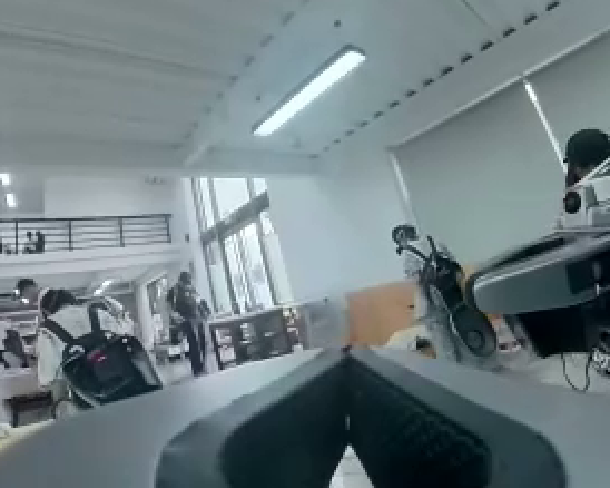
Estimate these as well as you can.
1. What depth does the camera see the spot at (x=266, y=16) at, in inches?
71.5
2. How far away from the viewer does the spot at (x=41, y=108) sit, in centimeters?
215.1
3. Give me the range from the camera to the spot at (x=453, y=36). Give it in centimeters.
231.3
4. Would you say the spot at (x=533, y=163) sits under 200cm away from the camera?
Nope.
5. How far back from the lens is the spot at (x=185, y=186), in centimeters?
643.6
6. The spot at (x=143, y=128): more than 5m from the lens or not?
Nope.
